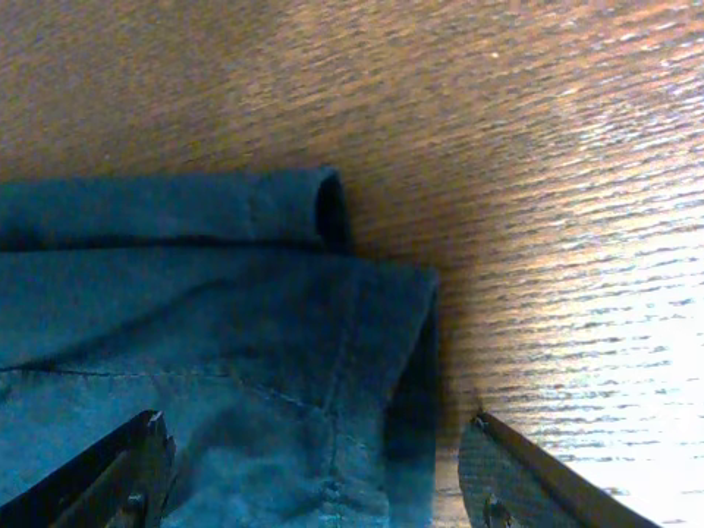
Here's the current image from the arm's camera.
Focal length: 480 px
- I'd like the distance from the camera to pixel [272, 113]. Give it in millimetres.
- 99 mm
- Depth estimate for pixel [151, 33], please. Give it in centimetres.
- 10.2 cm
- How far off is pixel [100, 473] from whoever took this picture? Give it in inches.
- 2.6 in
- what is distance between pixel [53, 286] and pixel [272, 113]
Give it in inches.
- 2.8 in
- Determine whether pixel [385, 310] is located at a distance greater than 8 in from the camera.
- no
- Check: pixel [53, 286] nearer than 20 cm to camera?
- yes
